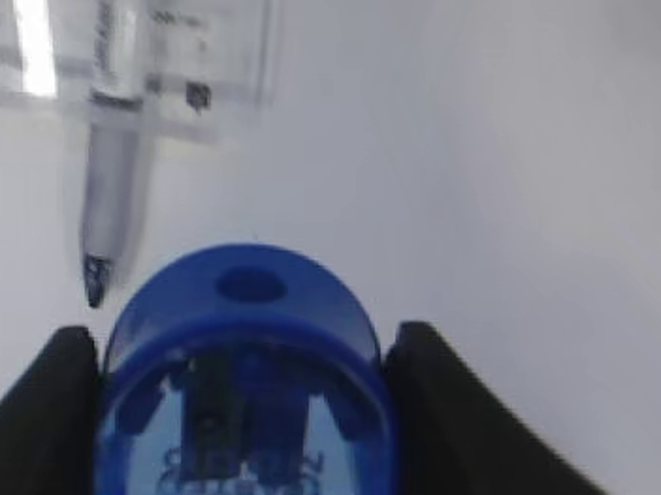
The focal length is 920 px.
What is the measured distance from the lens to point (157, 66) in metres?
0.194

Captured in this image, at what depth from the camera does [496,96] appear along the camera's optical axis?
0.201 metres

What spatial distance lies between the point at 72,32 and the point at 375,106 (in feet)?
0.227

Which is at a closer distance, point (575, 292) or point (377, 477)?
point (377, 477)

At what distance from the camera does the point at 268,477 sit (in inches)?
4.25

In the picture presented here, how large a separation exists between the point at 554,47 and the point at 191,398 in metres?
0.124

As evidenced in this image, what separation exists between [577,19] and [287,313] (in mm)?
115

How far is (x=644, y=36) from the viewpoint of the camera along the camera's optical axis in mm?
192

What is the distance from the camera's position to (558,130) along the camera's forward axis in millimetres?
202

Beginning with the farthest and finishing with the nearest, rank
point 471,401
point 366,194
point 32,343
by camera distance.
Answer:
point 32,343 > point 366,194 > point 471,401

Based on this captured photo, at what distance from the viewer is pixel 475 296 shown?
22.1 centimetres

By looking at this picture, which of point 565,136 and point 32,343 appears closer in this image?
point 565,136

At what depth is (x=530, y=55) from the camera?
196 millimetres

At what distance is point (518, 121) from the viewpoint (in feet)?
0.664

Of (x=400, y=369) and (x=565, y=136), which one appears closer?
(x=400, y=369)

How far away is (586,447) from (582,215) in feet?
0.197

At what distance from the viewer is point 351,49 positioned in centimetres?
20.0

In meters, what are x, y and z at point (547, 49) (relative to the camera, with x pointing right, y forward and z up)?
(0.045, 0.195, 0.041)

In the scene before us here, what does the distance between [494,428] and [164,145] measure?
14.0 centimetres

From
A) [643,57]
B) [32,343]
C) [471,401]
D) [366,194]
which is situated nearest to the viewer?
[471,401]

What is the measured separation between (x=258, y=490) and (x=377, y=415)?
0.63 inches

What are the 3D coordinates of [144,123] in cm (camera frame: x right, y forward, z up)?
(-4.2, 20.3, 2.8)

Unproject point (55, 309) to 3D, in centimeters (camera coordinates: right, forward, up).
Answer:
(-7.1, 23.8, -1.6)
